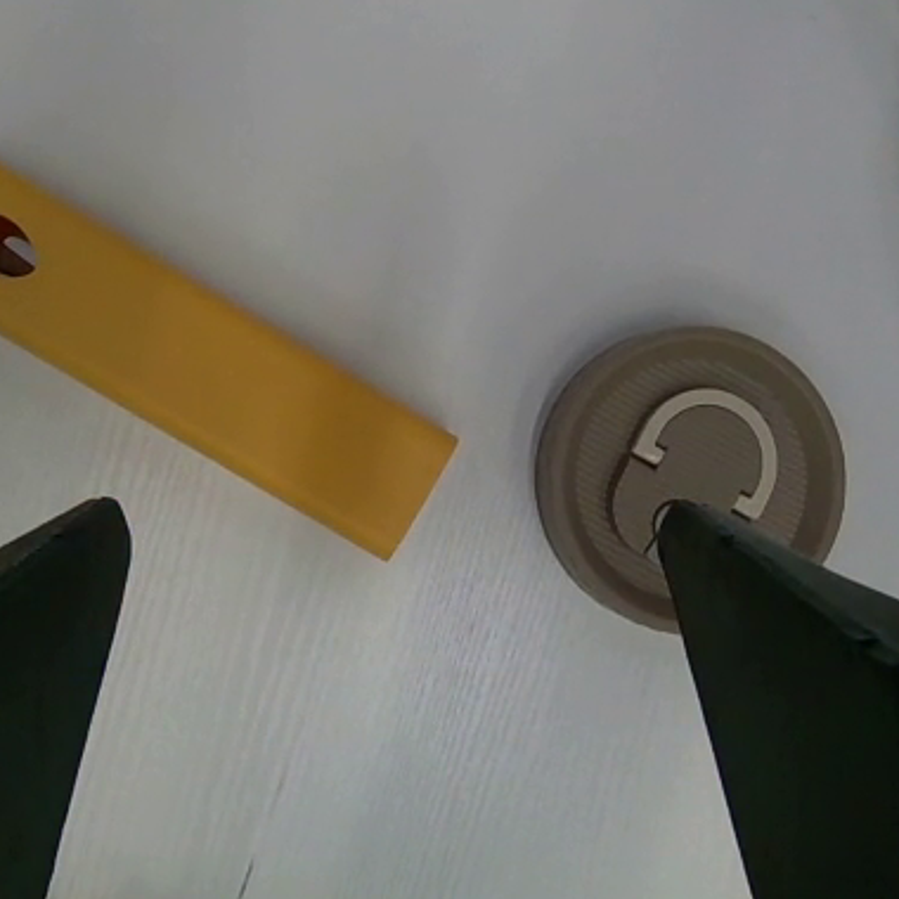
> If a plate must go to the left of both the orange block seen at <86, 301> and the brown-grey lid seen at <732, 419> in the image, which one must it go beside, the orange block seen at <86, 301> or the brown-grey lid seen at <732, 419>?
The orange block.
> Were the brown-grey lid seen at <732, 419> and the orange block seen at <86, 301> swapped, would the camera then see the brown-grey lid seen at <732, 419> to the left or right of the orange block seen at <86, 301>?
Left.
